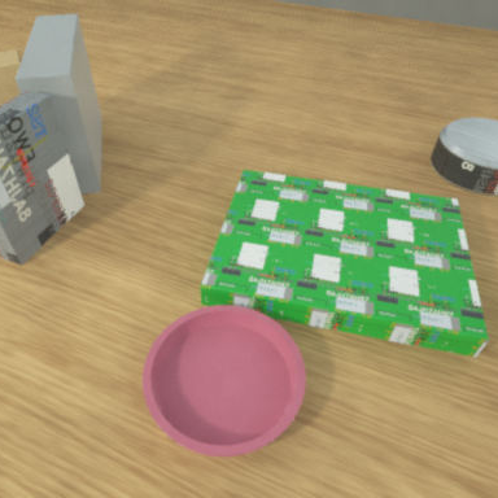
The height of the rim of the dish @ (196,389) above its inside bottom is 1 centimetre.
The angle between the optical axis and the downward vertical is 45°.
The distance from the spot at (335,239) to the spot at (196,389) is 15 centimetres.
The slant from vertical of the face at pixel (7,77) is 0°.
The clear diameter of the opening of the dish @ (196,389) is 8 centimetres.
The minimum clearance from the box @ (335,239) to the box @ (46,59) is 12 centimetres.
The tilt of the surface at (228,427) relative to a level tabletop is 0°.
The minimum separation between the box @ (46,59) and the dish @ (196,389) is 17 centimetres.
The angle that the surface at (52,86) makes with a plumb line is 0°.
